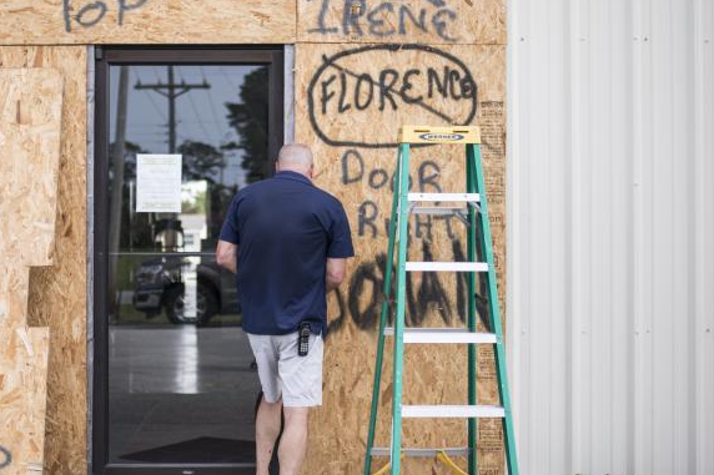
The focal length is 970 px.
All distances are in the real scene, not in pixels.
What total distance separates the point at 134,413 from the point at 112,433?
183mm

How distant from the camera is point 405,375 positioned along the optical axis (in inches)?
240

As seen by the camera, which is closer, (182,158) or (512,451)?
(512,451)

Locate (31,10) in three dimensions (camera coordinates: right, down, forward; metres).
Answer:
(-2.03, -1.42, 5.90)

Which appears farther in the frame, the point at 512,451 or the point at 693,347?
the point at 693,347

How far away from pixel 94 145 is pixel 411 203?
6.61ft

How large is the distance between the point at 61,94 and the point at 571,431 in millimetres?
3787

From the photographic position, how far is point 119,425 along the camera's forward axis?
609 centimetres

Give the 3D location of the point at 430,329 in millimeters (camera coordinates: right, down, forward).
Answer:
(412, 527, 5605)

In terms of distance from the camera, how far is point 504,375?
4.90 metres

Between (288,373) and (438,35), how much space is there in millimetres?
2360

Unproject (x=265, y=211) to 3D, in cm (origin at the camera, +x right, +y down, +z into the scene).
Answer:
(-50, -14, 530)

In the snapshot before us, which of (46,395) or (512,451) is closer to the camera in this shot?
(512,451)

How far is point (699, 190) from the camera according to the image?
636cm

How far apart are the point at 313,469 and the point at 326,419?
1.04 feet

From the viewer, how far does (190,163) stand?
6.13 metres

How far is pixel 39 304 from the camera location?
5865mm

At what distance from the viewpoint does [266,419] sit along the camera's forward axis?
5730 millimetres

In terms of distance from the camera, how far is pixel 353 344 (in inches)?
239

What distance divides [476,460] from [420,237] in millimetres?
1401

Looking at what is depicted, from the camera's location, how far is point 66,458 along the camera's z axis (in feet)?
19.3
